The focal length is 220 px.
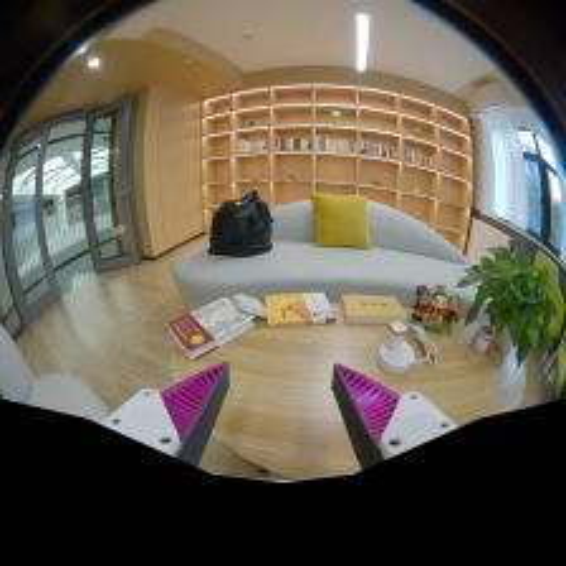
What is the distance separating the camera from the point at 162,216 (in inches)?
87.02

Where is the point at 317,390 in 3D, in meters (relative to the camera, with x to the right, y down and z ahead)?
(0.071, 0.228, 0.423)

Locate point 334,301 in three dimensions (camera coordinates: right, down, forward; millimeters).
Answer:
(257, 99, 1086)

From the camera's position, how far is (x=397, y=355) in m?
0.47

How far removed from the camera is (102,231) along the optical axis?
1.82 meters

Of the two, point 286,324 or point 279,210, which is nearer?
point 286,324

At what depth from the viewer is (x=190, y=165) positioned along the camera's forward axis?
8.038 feet

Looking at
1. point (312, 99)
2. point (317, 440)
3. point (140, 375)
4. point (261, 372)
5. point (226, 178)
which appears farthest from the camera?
point (226, 178)

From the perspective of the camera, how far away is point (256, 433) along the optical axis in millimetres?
328

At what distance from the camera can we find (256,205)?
121.1cm

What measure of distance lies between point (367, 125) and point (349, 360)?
2930 mm

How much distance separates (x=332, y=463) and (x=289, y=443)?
8.7 centimetres

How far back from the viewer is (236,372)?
1.518 ft

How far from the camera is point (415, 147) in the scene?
2129 millimetres

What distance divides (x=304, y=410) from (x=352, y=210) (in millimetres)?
1314

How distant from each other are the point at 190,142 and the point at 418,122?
302.4 cm

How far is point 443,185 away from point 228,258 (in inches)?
117.58

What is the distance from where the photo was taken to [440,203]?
7.732 feet

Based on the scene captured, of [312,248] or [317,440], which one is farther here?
[312,248]

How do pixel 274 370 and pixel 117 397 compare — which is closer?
pixel 274 370

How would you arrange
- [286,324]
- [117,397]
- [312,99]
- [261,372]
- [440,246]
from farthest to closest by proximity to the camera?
1. [312,99]
2. [440,246]
3. [117,397]
4. [286,324]
5. [261,372]

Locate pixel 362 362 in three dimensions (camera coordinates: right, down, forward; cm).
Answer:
(19.4, 19.7, 49.2)

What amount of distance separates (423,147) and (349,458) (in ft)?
10.87
